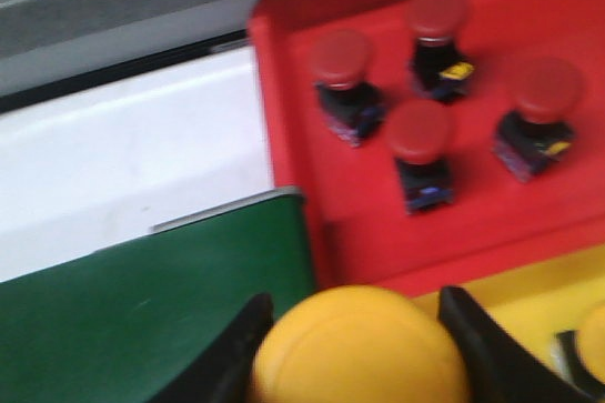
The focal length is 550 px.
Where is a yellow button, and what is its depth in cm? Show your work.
Pixel: (359, 376)
Edge pixels: (253, 374), (465, 374)
Apparent size = 465 - 253 = 212 px
Actual size ≈ 3.3 cm
Depth = focal length × actual size / apparent size = 550 × 3.3 / 212 = 8.6 cm
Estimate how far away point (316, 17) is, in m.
0.417
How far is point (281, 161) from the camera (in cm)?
34.0
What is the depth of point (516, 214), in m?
0.335
